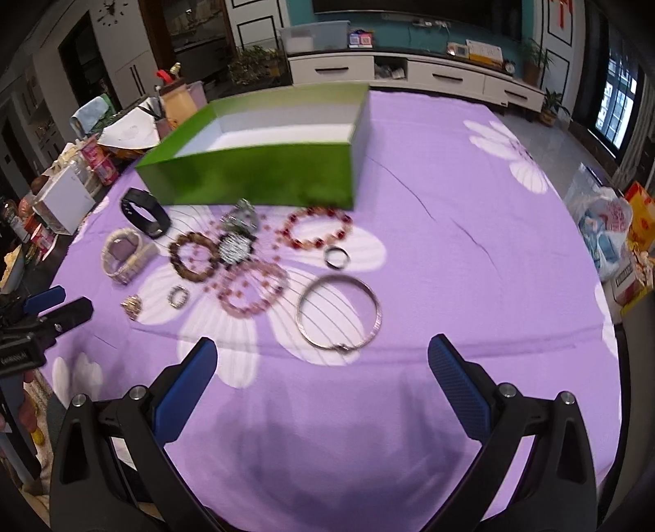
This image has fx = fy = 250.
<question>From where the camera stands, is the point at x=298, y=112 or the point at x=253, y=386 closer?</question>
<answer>The point at x=253, y=386 is closer to the camera.</answer>
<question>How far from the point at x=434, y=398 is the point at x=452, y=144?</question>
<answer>Somewhere around 331 mm.</answer>
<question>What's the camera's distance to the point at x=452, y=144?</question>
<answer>It's 301 mm away.</answer>
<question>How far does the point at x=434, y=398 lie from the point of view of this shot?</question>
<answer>The camera is 137 mm from the point at x=434, y=398.</answer>
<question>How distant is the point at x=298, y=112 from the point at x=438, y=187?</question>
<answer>My estimate is 249 mm.</answer>
